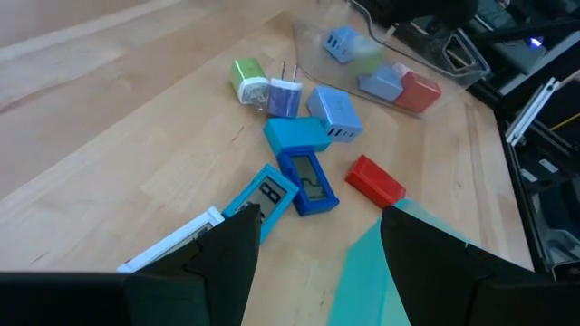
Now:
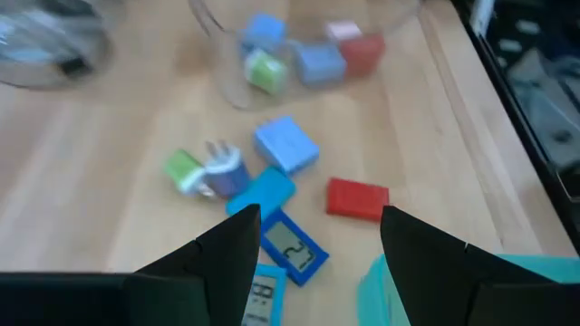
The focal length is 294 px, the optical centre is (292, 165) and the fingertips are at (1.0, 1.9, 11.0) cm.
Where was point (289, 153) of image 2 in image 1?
[338, 115]
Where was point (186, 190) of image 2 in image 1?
[244, 87]
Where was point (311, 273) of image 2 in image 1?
[315, 211]
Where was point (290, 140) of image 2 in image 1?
[343, 108]
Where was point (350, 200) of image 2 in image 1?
[371, 177]
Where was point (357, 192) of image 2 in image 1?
[379, 176]
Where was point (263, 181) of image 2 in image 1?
[306, 122]
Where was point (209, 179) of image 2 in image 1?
[269, 90]
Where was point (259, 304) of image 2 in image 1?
[263, 201]
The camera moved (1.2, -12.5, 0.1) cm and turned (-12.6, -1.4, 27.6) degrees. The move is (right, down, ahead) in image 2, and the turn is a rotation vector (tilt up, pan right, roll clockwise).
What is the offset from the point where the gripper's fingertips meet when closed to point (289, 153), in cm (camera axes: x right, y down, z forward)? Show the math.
Match in image 1: (338, 115)
Lens distortion: small
Without the rotation = (338, 115) rotated by (12.6, 1.4, -27.6) degrees = (302, 28)
Disparity in y = 28 - 153 = -125 px
Pixels from centre = 28 - 165 = -137 px
Depth = (focal length * move down - pixels from centre * move ahead) / disparity = (294 * (-12.5) - (-137) * 0.1) / (-125) = (-3675 - (-13.7)) / (-125) = -3661.3 / (-125) = 29.3 cm
Right of the camera = (x - centre x) * depth / focal length = (289 - 292) * 29.3 / 294 = -0.3 cm
Down from the camera = (y - centre y) * depth / focal length = (153 - 165) * 29.3 / 294 = -1.2 cm
Offset = (right, down, depth) - fingertips = (-0.3, -1.2, 29.3) - (1.0, 1.9, 11.0) = (-1.3, -3.1, 18.3) cm
Between the fingers? no
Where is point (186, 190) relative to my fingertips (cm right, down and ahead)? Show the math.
Match in image 1: (244, 87)
Lens distortion: small
Without the rotation = (244, 87) rotated by (12.6, 1.4, -27.6) degrees = (199, 49)
Disparity in y = 49 - 190 = -141 px
Pixels from centre = 49 - 165 = -116 px
Depth = (focal length * move down - pixels from centre * move ahead) / disparity = (294 * (-12.5) - (-116) * 0.1) / (-141) = (-3675 - (-11.6)) / (-141) = -3663.4 / (-141) = 26.0 cm
Right of the camera = (x - centre x) * depth / focal length = (186 - 292) * 26.0 / 294 = -9.4 cm
Down from the camera = (y - centre y) * depth / focal length = (190 - 165) * 26.0 / 294 = 2.2 cm
Offset = (right, down, depth) - fingertips = (-9.4, 2.2, 26.0) - (1.0, 1.9, 11.0) = (-10.4, 0.3, 15.0) cm
Between the fingers? no
